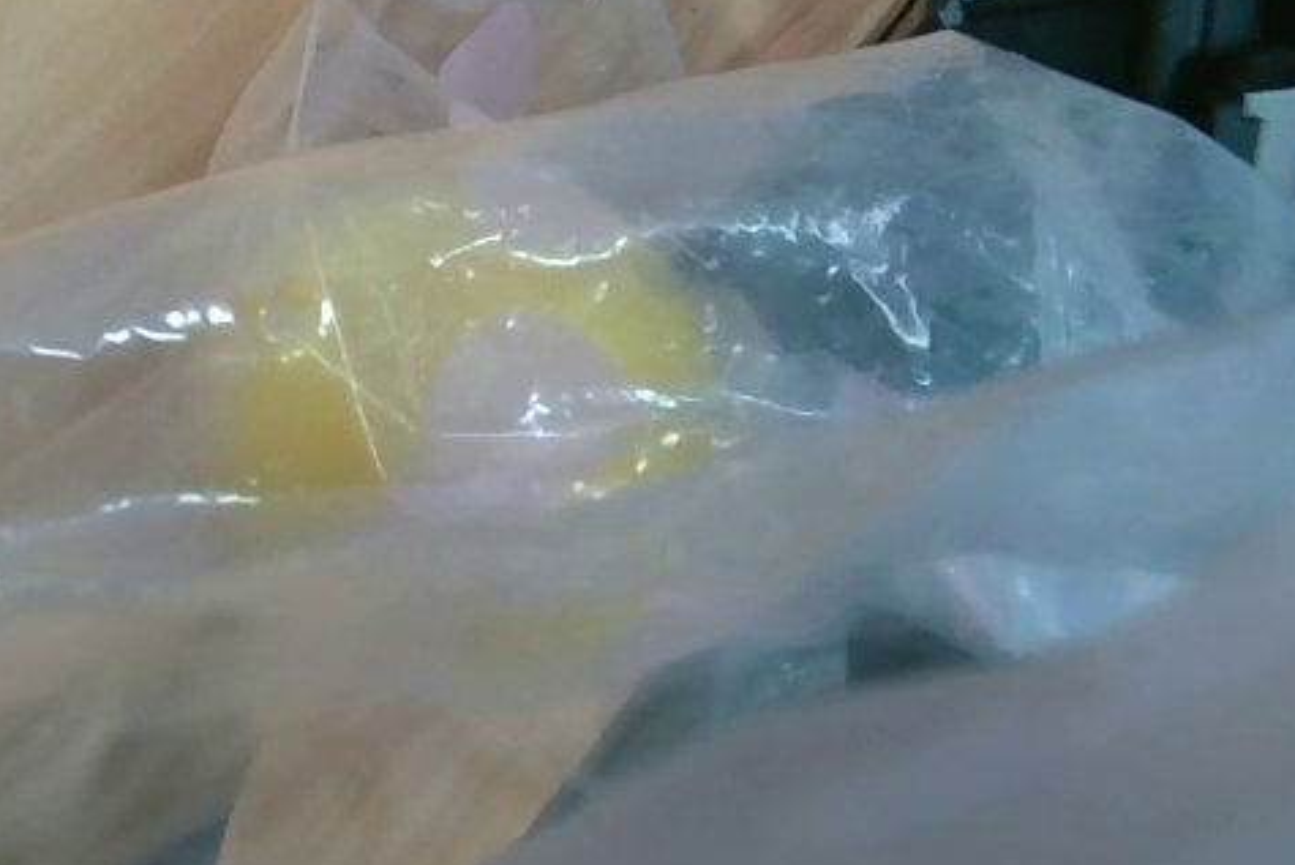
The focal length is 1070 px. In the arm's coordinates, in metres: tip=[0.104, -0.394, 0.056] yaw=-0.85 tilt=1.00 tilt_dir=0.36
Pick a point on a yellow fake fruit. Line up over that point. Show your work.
Yellow fake fruit: at (385, 290)
Spot straight below the gripper: (452, 625)
Gap right in the picture ≈ -0.014 m
Gap up in the picture ≈ 0.054 m
Picture right, in the arm's axes = (cos(yaw), sin(yaw)) = (cos(-0.85), sin(-0.85)) = (0.660, -0.751)
Picture up, in the arm's axes = (-sin(yaw), cos(yaw)) = (0.751, 0.660)
Move = gap right × picture right + gap up × picture up = -0.014 × (0.660, -0.751) + 0.054 × (0.751, 0.660) = (0.031, 0.046) m
Goal = tip + move = (0.104, -0.394) + (0.031, 0.046) = (0.135, -0.348) m
Distance to move = √(0.031² + 0.046²) = 0.055 m
Already lined up (within 0.02 m)? 0.055 ≥ 0.02, so no
